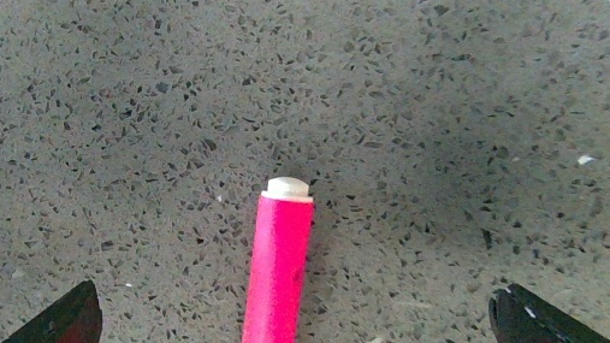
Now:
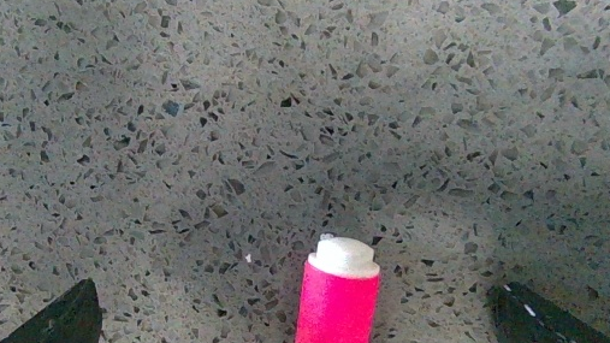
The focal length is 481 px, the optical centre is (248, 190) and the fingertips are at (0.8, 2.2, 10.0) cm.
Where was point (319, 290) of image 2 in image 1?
[268, 214]
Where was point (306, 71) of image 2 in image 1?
[260, 58]
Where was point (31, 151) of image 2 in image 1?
[57, 122]
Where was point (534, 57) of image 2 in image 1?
[422, 45]
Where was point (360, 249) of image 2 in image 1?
[299, 184]
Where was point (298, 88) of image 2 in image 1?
[255, 71]
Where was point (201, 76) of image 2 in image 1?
[184, 63]
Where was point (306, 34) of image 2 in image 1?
[260, 32]
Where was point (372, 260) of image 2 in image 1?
[308, 192]
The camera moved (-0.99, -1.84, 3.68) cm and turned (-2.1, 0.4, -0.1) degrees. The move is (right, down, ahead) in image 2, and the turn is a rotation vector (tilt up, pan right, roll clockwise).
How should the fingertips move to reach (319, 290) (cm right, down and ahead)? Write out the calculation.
In image 1: (268, 214)
Lens distortion: small
Without the rotation = (268, 214) rotated by (2.1, -0.4, 0.1) degrees = (265, 196)
Shift in y = 196 - 290 = -94 px
Pixels from centre = 196 - 190 = 6 px
Depth = (focal length × move down - pixels from centre × move ahead) / shift = (481 × (-1.84) - 6 × 3.68) / (-94) = (-885.04 - 22.08) / (-94) = -907.12 / (-94) = 9.7 cm
Right of the camera = (x - centre x) × depth / focal length = (319 - 248) × 9.7 / 481 = 1.4 cm
Down from the camera = (y - centre y) × depth / focal length = (290 - 190) × 9.7 / 481 = 2.0 cm
Offset = (right, down, depth) - fingertips = (1.4, 2.0, 9.7) - (0.8, 2.2, 10.0) = (0.6, -0.2, -0.3) cm
Would the fingertips close on that exact spot? yes
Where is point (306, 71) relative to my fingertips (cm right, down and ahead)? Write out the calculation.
In image 1: (260, 58)
Lens distortion: small
Without the rotation = (260, 58) rotated by (2.1, -0.4, 0.1) degrees = (257, 39)
Shift in x = 257 - 306 = -49 px
Pixels from centre = 257 - 248 = 9 px
Depth = (focal length × move right - pixels from centre × move ahead) / shift = (481 × (-0.99) - 9 × 3.68) / (-49) = (-476.19 - 33.12) / (-49) = -509.31 / (-49) = 10.4 cm
Right of the camera = (x - centre x) × depth / focal length = (306 - 248) × 10.4 / 481 = 1.3 cm
Down from the camera = (y - centre y) × depth / focal length = (71 - 190) × 10.4 / 481 = -2.6 cm
Offset = (right, down, depth) - fingertips = (1.3, -2.6, 10.4) - (0.8, 2.2, 10.0) = (0.5, -4.8, 0.4) cm
Would the fingertips close on that exact spot? no
